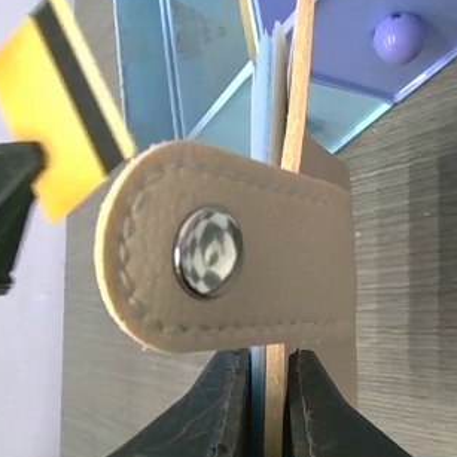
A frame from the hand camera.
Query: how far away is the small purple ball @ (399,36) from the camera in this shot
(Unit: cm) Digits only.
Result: 23.7
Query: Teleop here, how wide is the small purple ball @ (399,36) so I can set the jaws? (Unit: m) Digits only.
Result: 0.020
